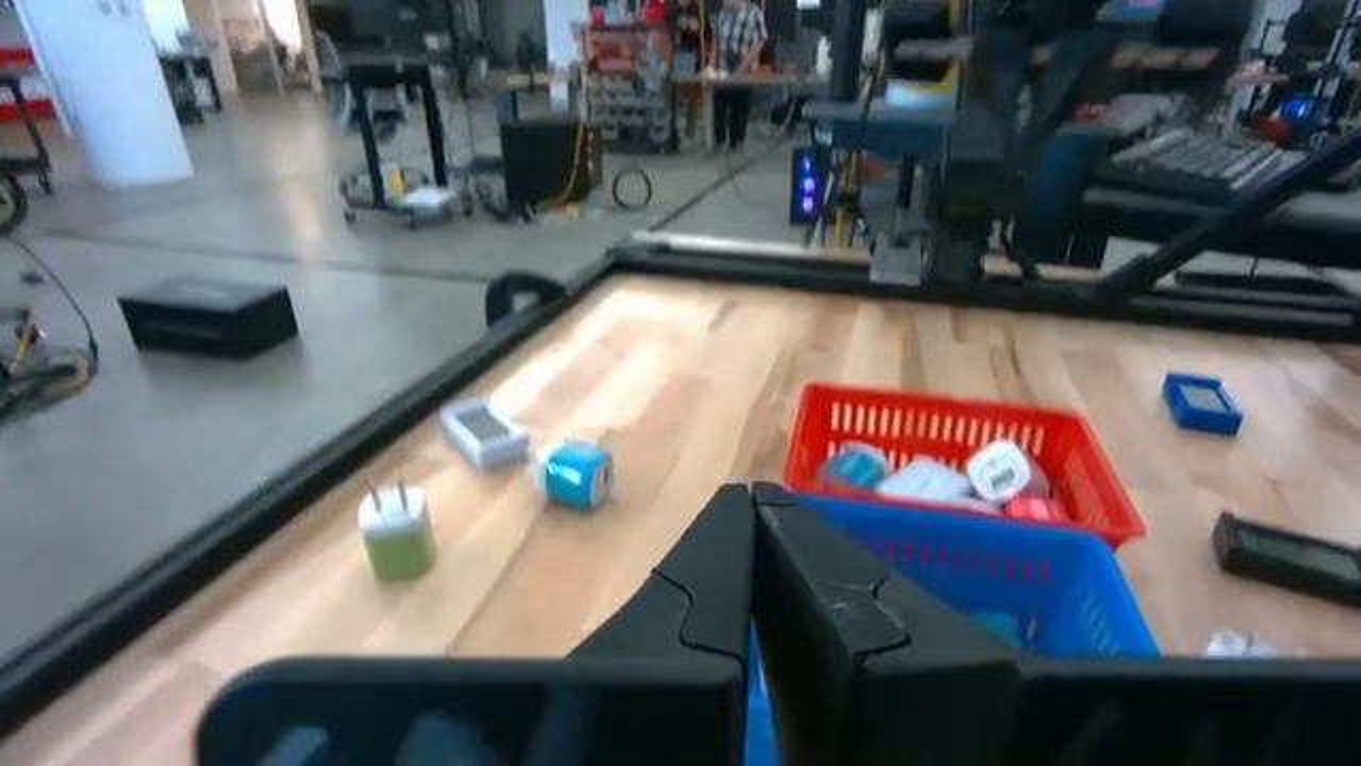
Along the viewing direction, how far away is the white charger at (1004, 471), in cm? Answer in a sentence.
In camera coordinates, the white charger at (1004, 471) has a depth of 35.2 centimetres.

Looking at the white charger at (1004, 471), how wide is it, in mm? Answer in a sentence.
A grasp on the white charger at (1004, 471) requires a jaw opening of about 34 millimetres.

